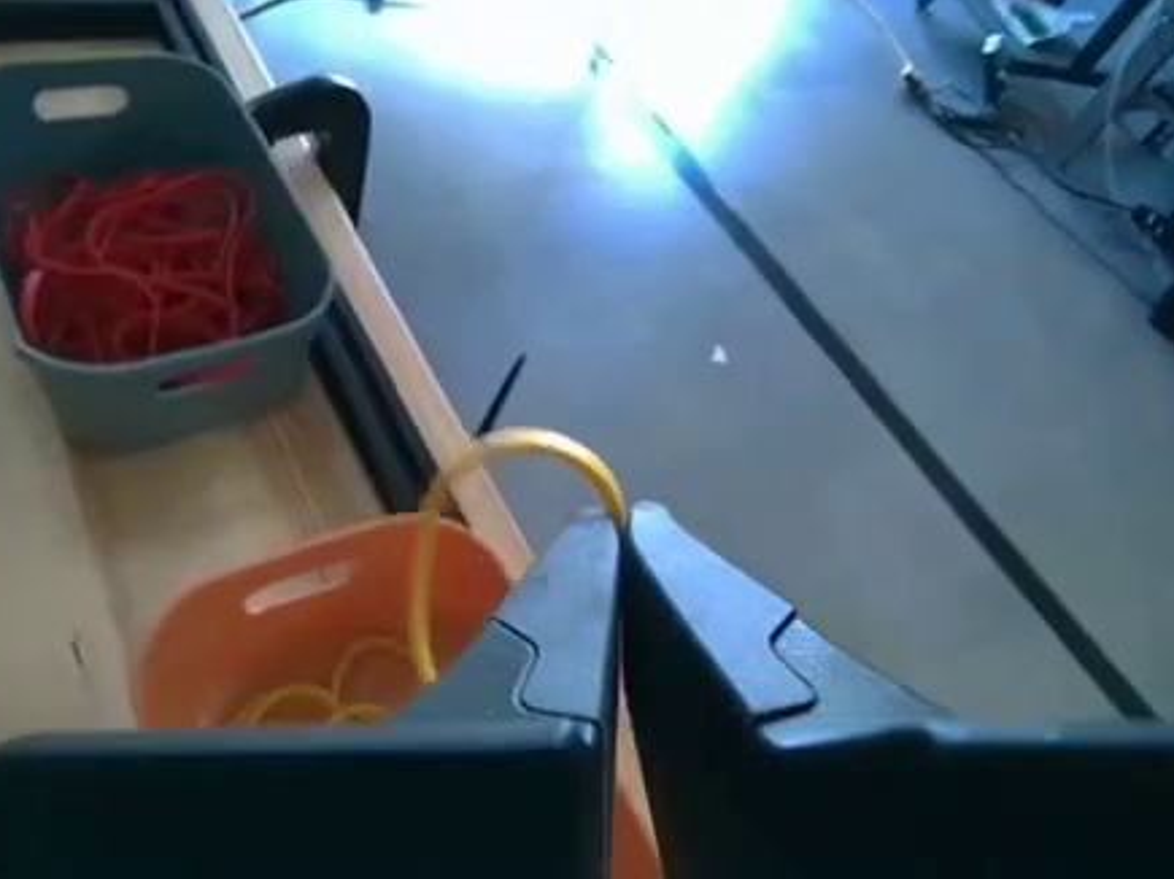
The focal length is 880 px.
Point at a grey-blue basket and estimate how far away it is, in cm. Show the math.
Pixel: (147, 287)
Endpoints: (3, 282), (283, 185)
Apparent size = sqrt((283 - 3)**2 + (282 - 185)**2) = 296 px
Physical size ~ 10.3 cm
Distance = focal length * physical size / apparent size = 880 * 10.3 / 296 = 30.6 cm
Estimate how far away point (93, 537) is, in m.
0.29
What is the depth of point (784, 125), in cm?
233.2
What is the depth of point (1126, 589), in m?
1.63
